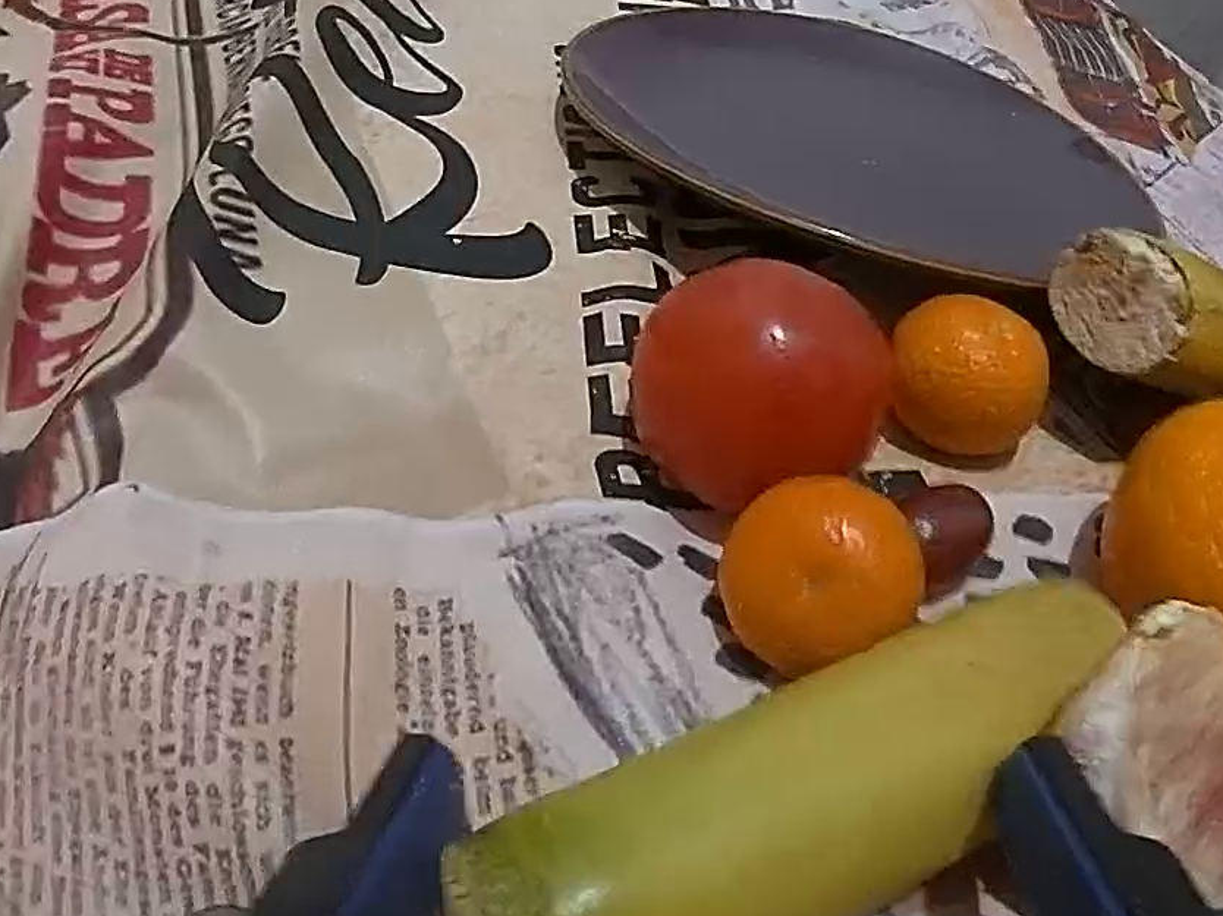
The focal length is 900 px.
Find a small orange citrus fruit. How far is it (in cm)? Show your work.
Location: (818, 572)
Edges: (725, 607), (911, 528)
Span in pixels = √((911 - 725)² + (607 - 528)²) = 202 px
Actual span ≈ 3.3 cm
Depth = focal length × actual span / span in pixels = 900 × 3.3 / 202 = 14.7 cm
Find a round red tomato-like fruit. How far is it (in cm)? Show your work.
Location: (761, 374)
Edges: (635, 421), (881, 333)
Span in pixels = √((881 - 635)² + (421 - 333)²) = 261 px
Actual span ≈ 4.8 cm
Depth = focal length × actual span / span in pixels = 900 × 4.8 / 261 = 16.6 cm
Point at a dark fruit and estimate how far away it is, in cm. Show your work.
Location: (949, 519)
Edges: (936, 484), (967, 576)
Span in pixels = √((967 - 936)² + (576 - 484)²) = 97 px
Actual span ≈ 1.9 cm
Depth = focal length × actual span / span in pixels = 900 × 1.9 / 97 = 17.6 cm
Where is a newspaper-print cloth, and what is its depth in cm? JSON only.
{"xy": [118, 414], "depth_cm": 15.0}
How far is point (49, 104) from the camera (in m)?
0.183
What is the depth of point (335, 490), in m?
0.158
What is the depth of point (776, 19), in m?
0.308
